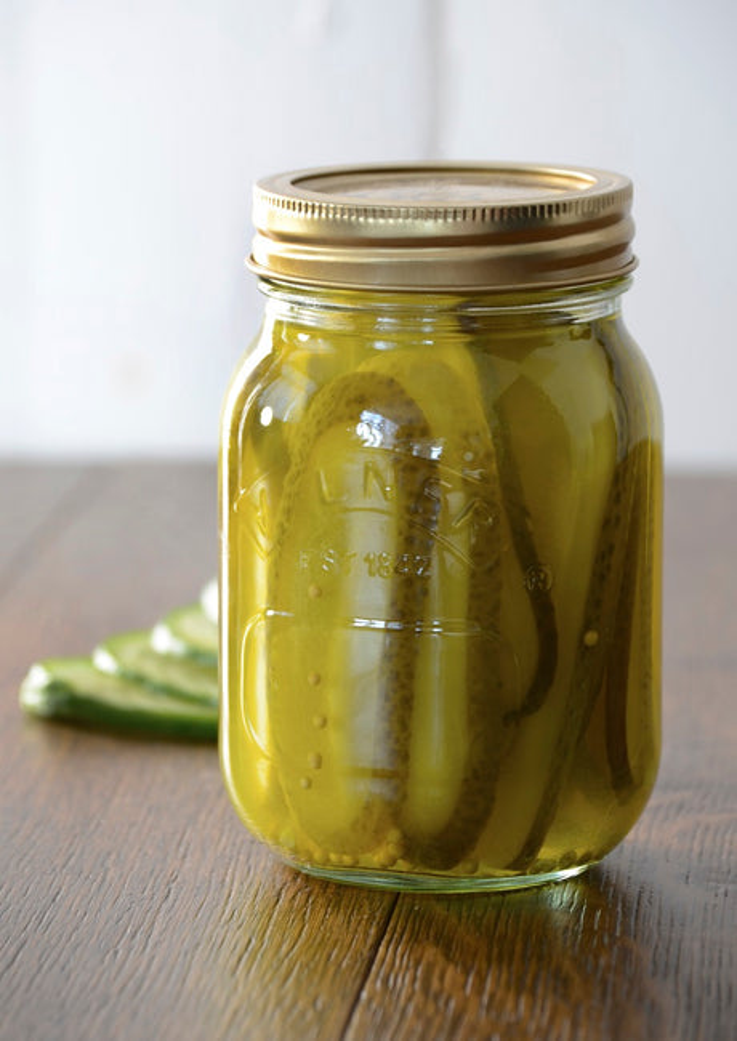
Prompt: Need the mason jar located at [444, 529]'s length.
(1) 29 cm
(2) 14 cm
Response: 2

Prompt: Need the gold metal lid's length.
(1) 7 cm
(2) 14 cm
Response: 1

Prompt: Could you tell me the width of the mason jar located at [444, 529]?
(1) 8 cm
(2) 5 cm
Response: 1

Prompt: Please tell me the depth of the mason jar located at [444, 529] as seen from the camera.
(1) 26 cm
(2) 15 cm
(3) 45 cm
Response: 3

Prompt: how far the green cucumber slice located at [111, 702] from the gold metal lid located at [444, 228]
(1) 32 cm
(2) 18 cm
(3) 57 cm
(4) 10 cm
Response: 2

